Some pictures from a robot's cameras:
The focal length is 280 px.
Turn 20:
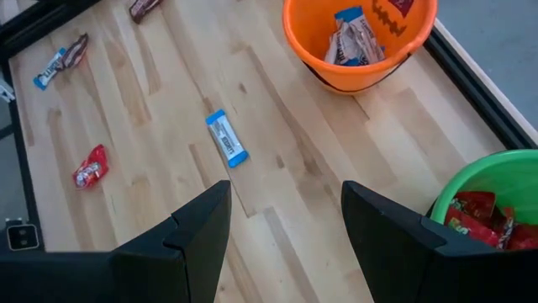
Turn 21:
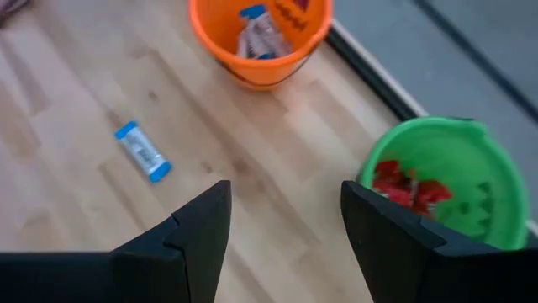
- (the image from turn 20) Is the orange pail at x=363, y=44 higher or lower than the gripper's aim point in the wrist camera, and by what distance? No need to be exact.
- It's 0.06m up.
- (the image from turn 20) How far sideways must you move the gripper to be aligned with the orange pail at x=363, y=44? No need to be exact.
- Should be 0.13m right.
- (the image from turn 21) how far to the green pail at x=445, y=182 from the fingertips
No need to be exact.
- Distance is 0.33m.
